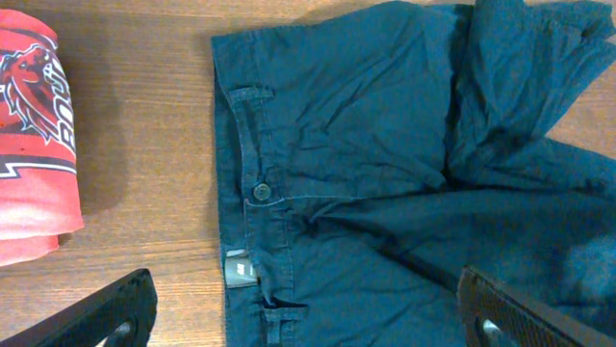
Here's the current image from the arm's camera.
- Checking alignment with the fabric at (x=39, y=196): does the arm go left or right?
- left
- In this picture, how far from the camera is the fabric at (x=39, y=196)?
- 243 mm
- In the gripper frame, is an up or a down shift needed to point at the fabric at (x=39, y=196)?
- down
